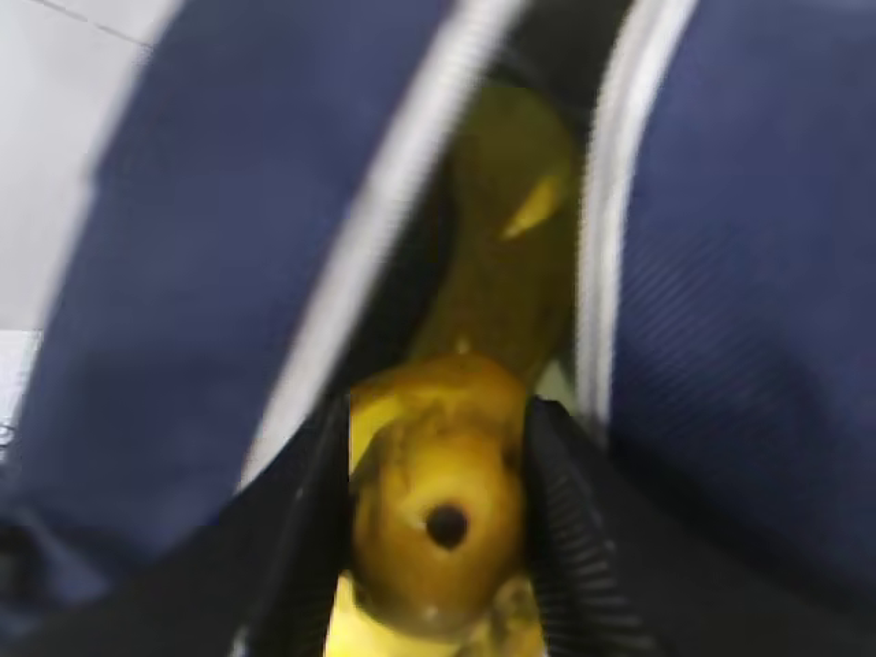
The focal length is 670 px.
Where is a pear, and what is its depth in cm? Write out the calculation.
Position in the image: (434, 527)
Endpoints: (355, 520), (523, 520)
Apparent span = 523 - 355 = 168 px
Physical span: about 2.5 cm
Distance from the camera = focal length * physical span / apparent span = 670 * 2.5 / 168 = 10.0 cm
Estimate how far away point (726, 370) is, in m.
0.095
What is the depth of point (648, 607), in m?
0.063
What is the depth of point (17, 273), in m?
0.564
